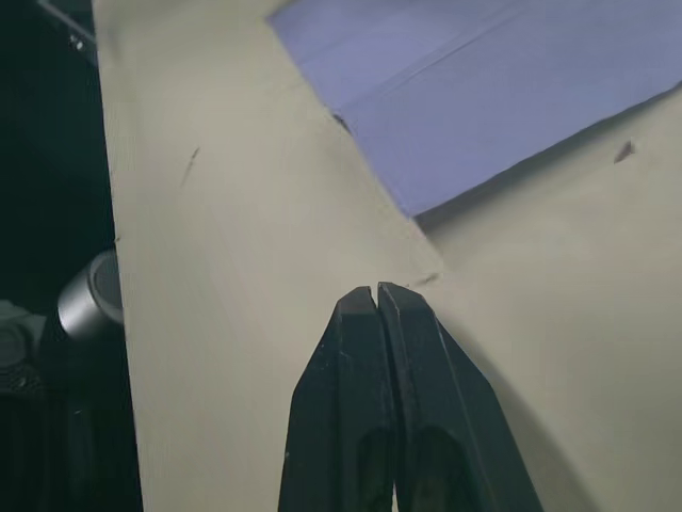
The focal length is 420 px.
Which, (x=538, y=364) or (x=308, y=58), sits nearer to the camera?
(x=538, y=364)

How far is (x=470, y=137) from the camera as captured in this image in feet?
0.393

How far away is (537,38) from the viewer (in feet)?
0.413

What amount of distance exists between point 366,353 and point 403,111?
0.307 feet

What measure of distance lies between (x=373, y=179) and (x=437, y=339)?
0.234ft

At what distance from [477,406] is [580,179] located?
0.240ft

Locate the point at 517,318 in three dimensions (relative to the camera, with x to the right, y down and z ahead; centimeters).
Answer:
(4.1, 1.5, 9.7)

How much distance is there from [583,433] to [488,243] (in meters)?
0.047

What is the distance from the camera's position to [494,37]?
133 mm

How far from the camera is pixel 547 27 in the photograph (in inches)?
4.97

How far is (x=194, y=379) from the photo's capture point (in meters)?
0.126

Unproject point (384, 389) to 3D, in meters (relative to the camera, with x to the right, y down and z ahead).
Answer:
(0.006, 0.021, 0.063)

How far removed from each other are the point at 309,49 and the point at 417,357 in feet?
0.492

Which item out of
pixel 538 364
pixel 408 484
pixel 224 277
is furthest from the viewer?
pixel 224 277

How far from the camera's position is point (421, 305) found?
0.256 ft

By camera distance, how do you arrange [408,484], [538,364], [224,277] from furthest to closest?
[224,277] → [538,364] → [408,484]

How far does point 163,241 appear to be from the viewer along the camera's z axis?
6.28 inches

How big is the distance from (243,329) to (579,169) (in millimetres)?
104

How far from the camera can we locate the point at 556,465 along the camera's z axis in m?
0.082

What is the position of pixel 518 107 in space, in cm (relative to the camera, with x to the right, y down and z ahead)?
(5.0, -4.1, 11.8)

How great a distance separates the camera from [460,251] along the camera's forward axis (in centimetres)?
10.9

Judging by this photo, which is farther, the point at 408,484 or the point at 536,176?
the point at 536,176

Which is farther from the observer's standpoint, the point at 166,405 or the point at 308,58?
the point at 308,58
